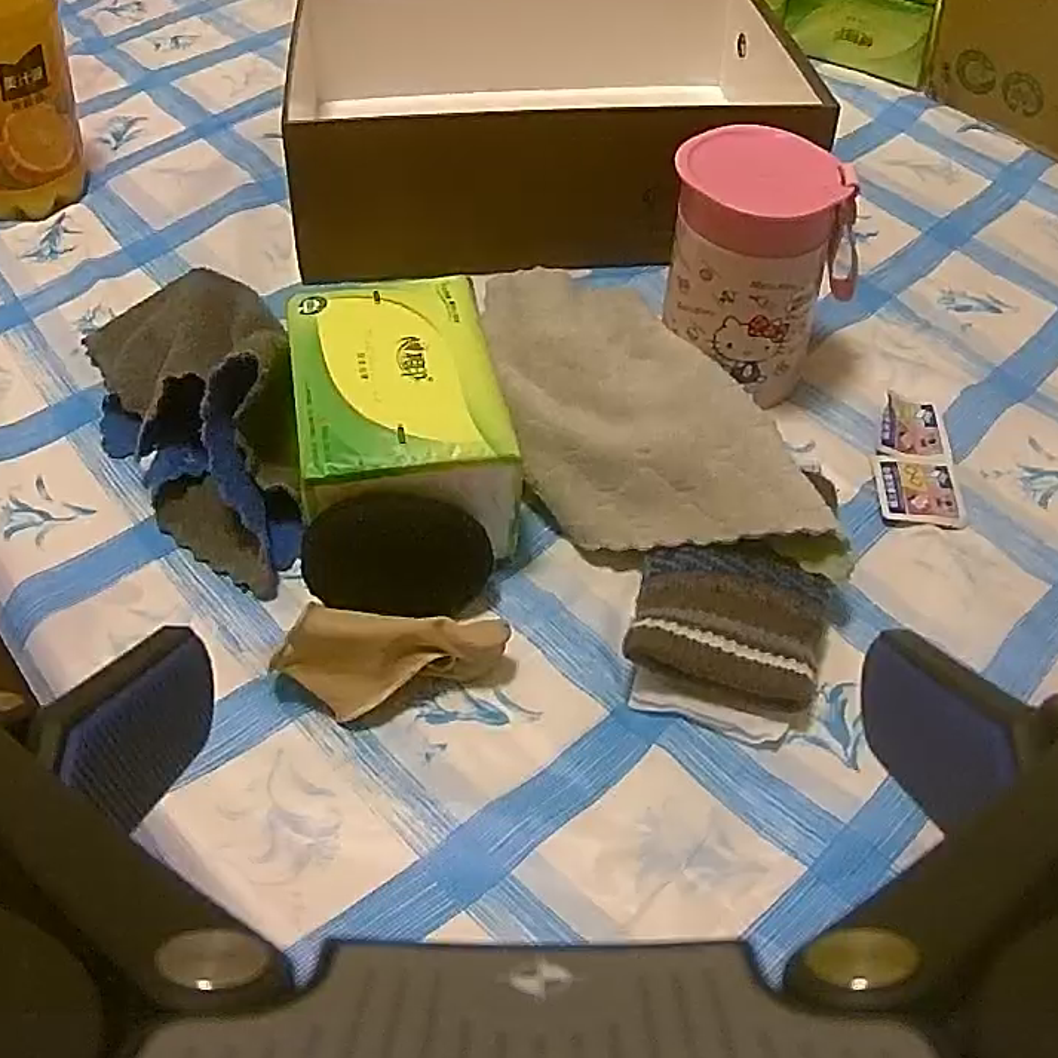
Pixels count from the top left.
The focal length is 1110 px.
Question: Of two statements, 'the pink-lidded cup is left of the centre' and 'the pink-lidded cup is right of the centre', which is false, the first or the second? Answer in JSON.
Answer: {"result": "the first"}

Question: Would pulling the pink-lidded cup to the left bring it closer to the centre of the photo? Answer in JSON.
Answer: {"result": "yes"}

